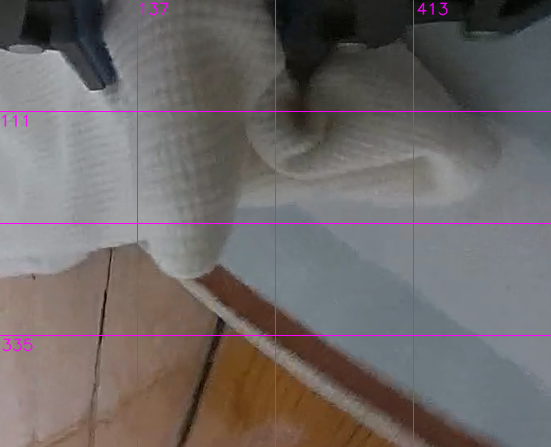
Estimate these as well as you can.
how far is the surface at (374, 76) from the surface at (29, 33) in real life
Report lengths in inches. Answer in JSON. {"estimate_in": 2.8}
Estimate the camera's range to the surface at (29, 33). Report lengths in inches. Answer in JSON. {"estimate_in": 3.7}
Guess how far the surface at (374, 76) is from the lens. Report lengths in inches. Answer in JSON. {"estimate_in": 5.0}
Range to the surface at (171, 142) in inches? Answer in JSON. {"estimate_in": 4.6}
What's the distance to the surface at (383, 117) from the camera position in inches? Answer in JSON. {"estimate_in": 4.9}
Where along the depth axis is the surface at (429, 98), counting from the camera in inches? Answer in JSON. {"estimate_in": 4.9}
